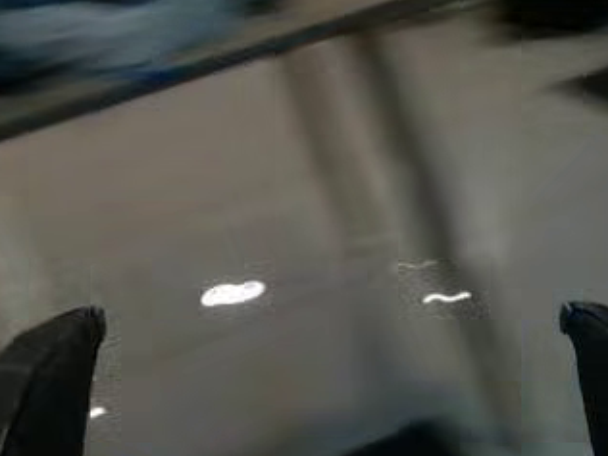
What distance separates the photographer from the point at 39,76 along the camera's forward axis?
0.945 m

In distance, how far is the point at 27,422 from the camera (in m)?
0.081

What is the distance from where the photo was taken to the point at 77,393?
96 millimetres

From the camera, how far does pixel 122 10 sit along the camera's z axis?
93.4 centimetres

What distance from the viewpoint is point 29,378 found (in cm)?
8.5

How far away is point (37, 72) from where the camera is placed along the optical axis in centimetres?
94.1

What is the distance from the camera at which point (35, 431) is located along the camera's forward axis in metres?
0.082

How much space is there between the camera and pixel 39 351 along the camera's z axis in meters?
0.091
